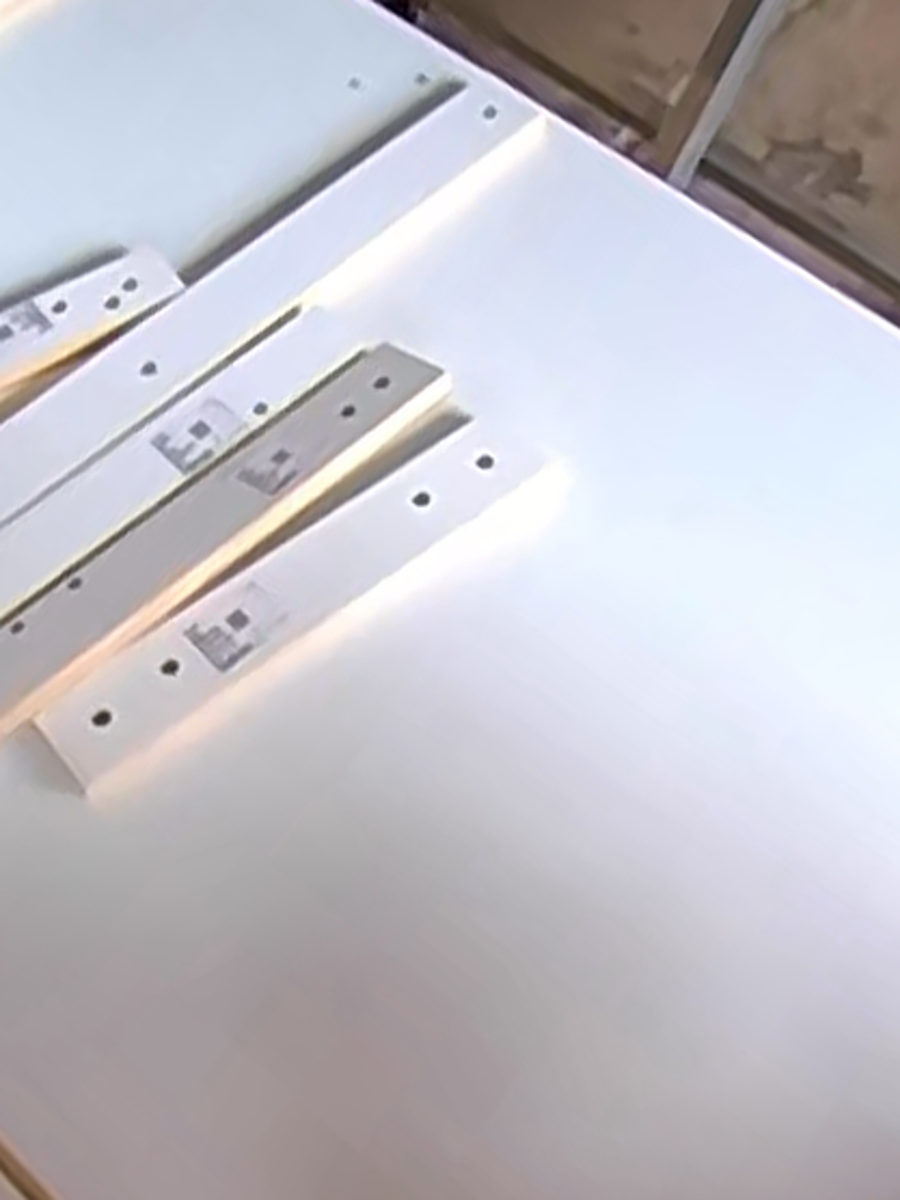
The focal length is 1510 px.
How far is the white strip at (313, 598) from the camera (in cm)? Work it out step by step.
Edge pixels: (57, 757), (516, 438)
Real span ≈ 34.0 cm
Span in pixels = sqrt((516 - 57)^2 + (757 - 438)^2) = 559 px
Depth = focal length * real span / span in pixels = 1510 * 34.0 / 559 = 91.8 cm
